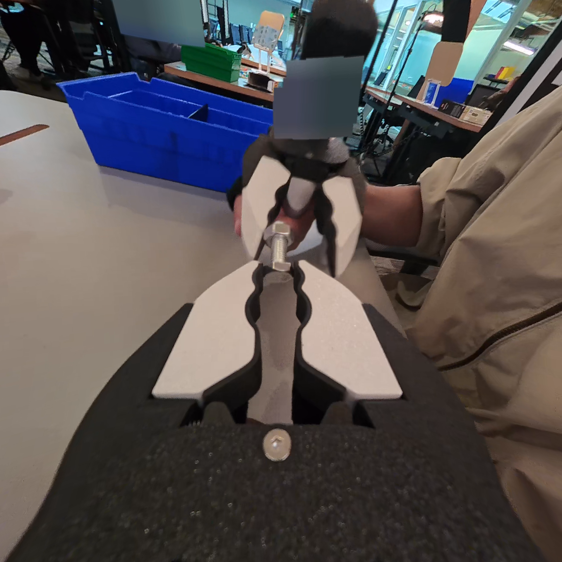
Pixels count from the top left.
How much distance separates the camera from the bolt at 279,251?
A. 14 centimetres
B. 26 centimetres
A
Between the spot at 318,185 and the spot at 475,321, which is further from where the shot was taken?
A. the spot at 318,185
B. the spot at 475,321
B
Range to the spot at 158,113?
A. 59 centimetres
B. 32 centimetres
B
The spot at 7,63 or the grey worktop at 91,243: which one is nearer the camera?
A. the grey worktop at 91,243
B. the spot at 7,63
A
